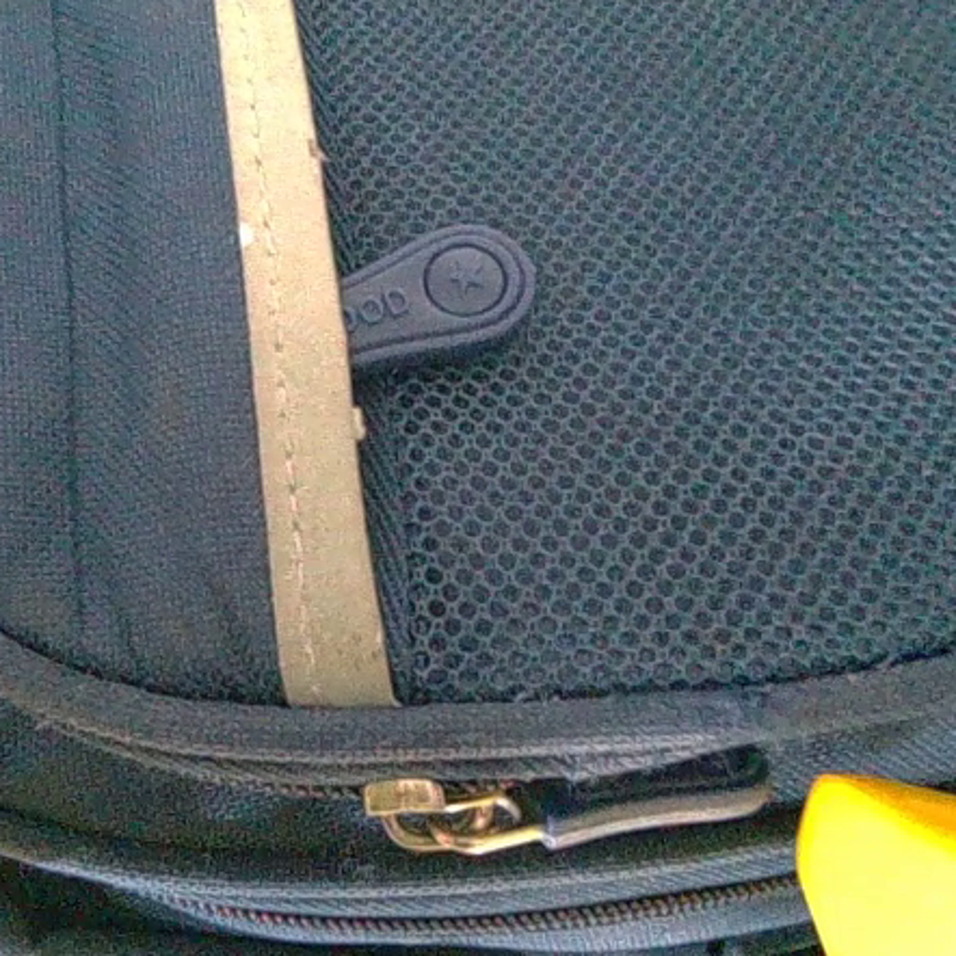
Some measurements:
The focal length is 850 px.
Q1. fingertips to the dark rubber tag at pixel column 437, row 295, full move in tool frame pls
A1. 0.009 m right; 0.050 m up; 0.042 m forward

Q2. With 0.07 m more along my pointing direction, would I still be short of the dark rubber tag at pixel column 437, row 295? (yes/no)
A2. no

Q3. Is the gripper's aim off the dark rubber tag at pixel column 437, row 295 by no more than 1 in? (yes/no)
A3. no

